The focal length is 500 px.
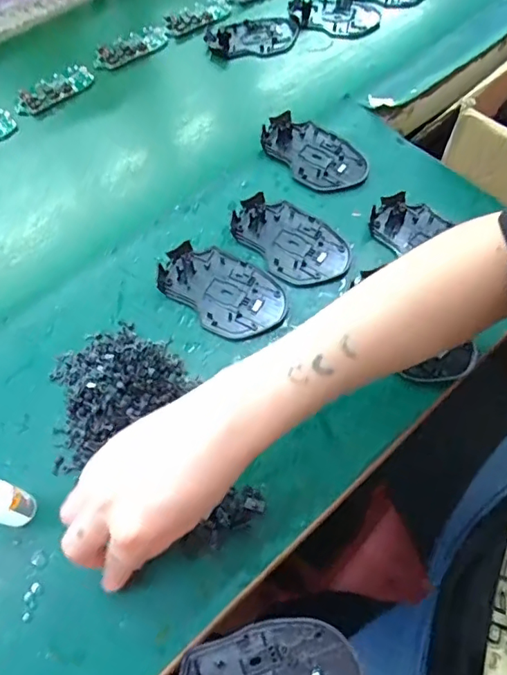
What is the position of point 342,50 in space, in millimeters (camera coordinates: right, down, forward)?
(110, -359, 618)

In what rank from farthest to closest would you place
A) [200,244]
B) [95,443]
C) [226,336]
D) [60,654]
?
[200,244], [226,336], [95,443], [60,654]

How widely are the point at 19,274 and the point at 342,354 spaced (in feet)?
1.08

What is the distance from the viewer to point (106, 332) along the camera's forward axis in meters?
0.42

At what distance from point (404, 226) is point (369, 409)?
18.8cm

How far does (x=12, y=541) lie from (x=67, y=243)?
0.27 meters

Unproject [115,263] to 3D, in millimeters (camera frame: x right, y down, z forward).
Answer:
(-128, -68, 460)

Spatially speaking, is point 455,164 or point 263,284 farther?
point 455,164

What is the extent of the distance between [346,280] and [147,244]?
0.608 ft

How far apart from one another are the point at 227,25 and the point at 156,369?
0.49 metres

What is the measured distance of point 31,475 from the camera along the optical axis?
37.0 centimetres

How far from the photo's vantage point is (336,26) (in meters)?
0.62

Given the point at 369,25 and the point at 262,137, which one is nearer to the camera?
the point at 262,137

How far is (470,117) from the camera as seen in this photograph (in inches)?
18.16

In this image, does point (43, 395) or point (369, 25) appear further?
point (369, 25)

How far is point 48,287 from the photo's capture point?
456mm

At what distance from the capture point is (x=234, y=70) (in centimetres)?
61.1

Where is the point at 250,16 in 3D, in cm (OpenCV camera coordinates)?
(-0.3, -41.4, 64.0)

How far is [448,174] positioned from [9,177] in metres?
0.46

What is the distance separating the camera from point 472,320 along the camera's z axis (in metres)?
0.31

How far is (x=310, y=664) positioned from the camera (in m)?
0.27

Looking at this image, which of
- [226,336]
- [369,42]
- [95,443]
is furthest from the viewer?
[369,42]

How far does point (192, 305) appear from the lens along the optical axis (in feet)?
1.42
